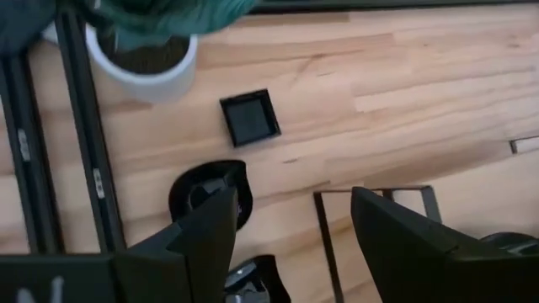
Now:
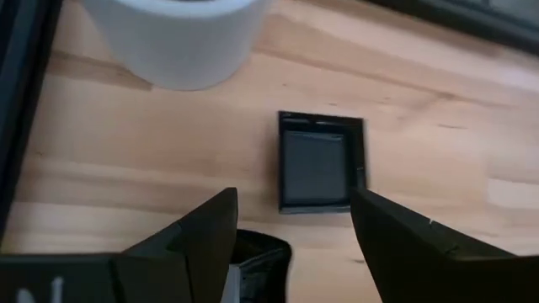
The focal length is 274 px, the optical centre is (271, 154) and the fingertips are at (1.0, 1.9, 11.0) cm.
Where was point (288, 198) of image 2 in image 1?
[237, 140]
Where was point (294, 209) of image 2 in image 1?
[242, 146]
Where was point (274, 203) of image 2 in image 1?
[231, 145]
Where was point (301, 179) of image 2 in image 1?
[243, 129]
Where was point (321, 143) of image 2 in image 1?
[248, 107]
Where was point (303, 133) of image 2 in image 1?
[237, 105]
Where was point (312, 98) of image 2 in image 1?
[237, 84]
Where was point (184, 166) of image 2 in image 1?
[181, 140]
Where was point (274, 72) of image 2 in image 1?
[212, 78]
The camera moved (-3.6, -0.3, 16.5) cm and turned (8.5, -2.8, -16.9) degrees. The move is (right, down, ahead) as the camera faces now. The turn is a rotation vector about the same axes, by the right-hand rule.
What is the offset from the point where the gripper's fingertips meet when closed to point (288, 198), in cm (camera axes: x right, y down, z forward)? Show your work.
Match in image 1: (237, 140)
Lens distortion: small
Without the rotation = (237, 140) rotated by (-8.5, 2.8, 16.9) degrees = (250, 173)
Shift in x = 250 - 288 = -38 px
Pixels from centre = 250 - 271 = -21 px
Depth = (focal length · move right - pixels from centre · move ahead) / shift = (274 · (-3.6) - (-21) · 16.5) / (-38) = (-986.4 - (-346.5)) / (-38) = -639.9 / (-38) = 16.8 cm
Right of the camera = (x - centre x) · depth / focal length = (288 - 271) · 16.8 / 274 = 1.0 cm
Down from the camera = (y - centre y) · depth / focal length = (198 - 154) · 16.8 / 274 = 2.7 cm
From the fingertips = (right, down, depth) - fingertips = (1.0, 2.7, 16.8) - (1.0, 1.9, 11.0) = (0.0, 0.8, 5.8) cm
Between the fingers? no
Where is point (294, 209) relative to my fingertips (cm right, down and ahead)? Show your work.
Match in image 1: (242, 146)
Lens distortion: small
Without the rotation = (242, 146) rotated by (-8.5, 2.8, 16.9) degrees = (253, 180)
Shift in x = 253 - 294 = -41 px
Pixels from centre = 253 - 271 = -18 px
Depth = (focal length · move right - pixels from centre · move ahead) / shift = (274 · (-3.6) - (-18) · 16.5) / (-41) = (-986.4 - (-297)) / (-41) = -689.4 / (-41) = 16.8 cm
Right of the camera = (x - centre x) · depth / focal length = (294 - 271) · 16.8 / 274 = 1.4 cm
Down from the camera = (y - centre y) · depth / focal length = (209 - 154) · 16.8 / 274 = 3.4 cm
From the fingertips = (right, down, depth) - fingertips = (1.4, 3.4, 16.8) - (1.0, 1.9, 11.0) = (0.4, 1.5, 5.8) cm
Between the fingers? no
